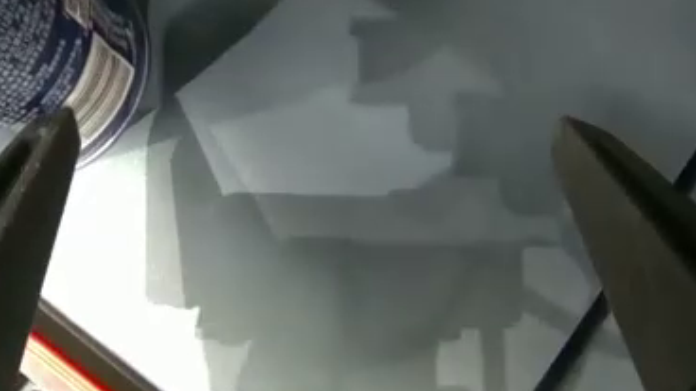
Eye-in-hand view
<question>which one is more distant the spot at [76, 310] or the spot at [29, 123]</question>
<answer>spot at [76, 310]</answer>
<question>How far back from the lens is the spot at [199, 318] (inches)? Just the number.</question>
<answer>6.7</answer>
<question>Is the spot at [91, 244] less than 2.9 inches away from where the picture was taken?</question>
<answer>No.</answer>
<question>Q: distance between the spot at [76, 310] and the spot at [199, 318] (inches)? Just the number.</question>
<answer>1.4</answer>
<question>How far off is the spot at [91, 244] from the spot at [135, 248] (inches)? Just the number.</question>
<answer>0.5</answer>
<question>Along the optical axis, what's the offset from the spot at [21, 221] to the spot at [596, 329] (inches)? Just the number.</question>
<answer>3.6</answer>
